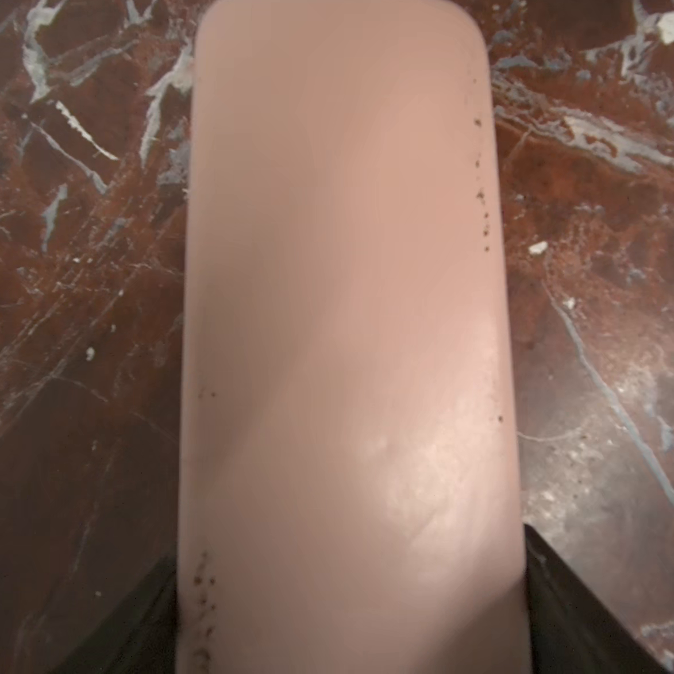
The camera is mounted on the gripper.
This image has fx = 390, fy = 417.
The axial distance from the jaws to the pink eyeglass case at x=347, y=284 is 15 millimetres.
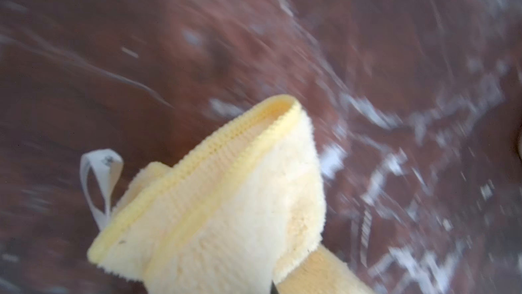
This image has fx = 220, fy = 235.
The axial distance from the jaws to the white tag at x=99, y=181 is 18 millimetres.
